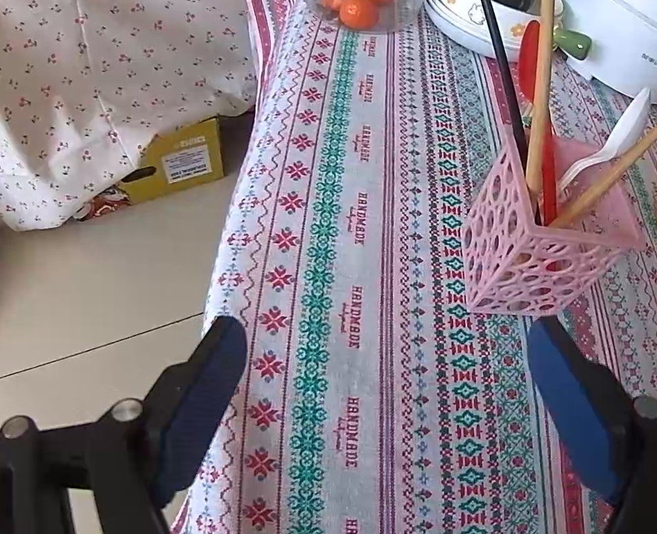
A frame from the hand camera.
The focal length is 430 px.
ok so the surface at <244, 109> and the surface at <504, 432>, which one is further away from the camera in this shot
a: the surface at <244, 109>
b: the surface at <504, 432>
a: the surface at <244, 109>
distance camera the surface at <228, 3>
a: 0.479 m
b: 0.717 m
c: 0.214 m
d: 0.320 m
a: 0.479 m
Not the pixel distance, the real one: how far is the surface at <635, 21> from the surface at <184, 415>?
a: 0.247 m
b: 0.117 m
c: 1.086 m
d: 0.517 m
d: 0.517 m
